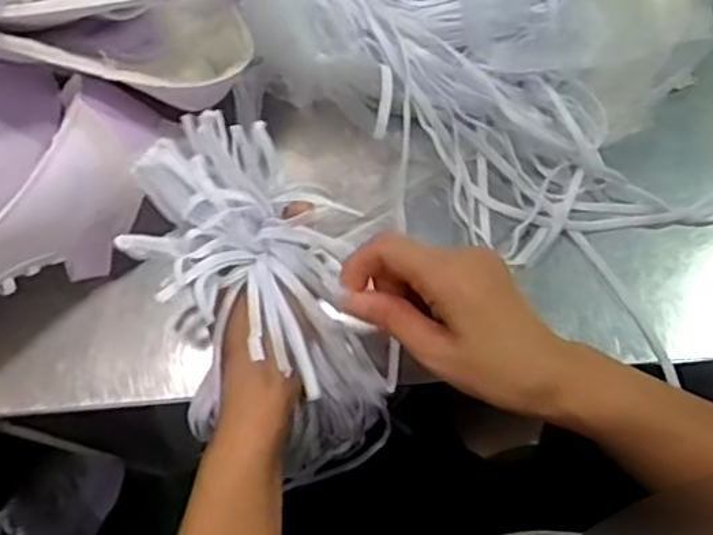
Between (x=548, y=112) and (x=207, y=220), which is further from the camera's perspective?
(x=548, y=112)

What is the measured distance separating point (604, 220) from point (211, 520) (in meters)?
0.312

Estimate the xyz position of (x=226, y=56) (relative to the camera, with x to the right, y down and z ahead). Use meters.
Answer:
(-0.080, -0.131, 0.488)

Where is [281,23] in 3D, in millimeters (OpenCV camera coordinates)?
(-46, -149, 480)

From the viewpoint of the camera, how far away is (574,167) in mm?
523

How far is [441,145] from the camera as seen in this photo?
52.0cm

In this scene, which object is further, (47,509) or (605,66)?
(47,509)

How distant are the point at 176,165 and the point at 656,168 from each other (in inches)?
13.96

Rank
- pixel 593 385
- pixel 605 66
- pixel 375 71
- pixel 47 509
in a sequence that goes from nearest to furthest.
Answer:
pixel 593 385, pixel 375 71, pixel 605 66, pixel 47 509

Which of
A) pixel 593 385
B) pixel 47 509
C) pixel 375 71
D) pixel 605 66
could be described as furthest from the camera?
pixel 47 509

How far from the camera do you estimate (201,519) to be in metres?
0.421

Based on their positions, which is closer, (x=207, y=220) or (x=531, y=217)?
(x=207, y=220)

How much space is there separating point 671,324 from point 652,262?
0.139 feet

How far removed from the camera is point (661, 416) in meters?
0.394

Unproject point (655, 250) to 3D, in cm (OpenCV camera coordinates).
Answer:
(19.9, -1.1, 52.1)

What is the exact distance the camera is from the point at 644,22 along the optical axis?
0.543m

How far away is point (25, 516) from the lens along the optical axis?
3.515 feet

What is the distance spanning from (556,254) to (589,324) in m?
0.050

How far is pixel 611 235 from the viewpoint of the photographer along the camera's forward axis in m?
0.522

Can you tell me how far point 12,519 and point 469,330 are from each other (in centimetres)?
92.1

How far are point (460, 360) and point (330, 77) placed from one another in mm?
208

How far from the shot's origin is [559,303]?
51.7 cm

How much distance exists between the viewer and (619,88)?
1.830 ft
